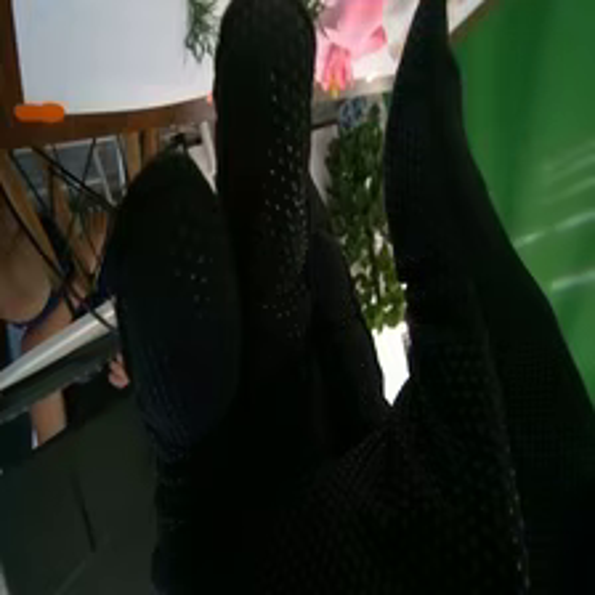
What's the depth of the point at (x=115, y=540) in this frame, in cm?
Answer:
63.6
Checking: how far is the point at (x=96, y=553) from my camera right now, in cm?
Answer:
61.1
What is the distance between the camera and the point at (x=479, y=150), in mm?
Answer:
1064
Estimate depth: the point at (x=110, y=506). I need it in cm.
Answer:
63.7
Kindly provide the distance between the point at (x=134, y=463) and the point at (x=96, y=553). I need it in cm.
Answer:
11.5
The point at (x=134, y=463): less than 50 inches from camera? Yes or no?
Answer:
yes
